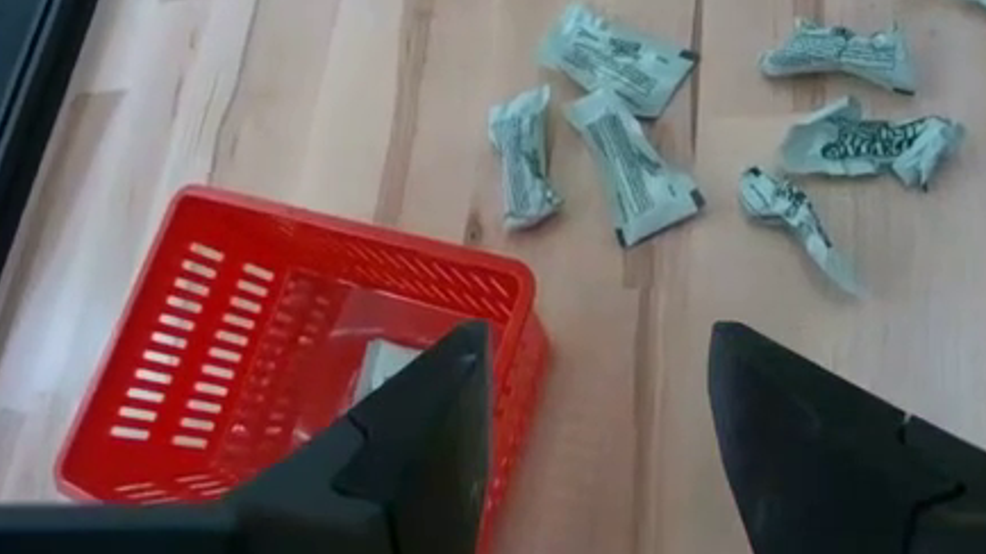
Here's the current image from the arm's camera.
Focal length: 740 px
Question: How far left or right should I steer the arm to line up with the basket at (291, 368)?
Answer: To line the gripper up with the basket at (291, 368), it needs to move 10.7 centimetres left.

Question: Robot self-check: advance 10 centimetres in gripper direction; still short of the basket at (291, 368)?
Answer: Yep

